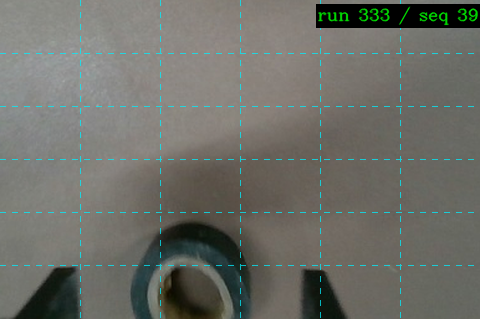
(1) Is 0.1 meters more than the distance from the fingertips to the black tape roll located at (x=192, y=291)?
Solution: yes
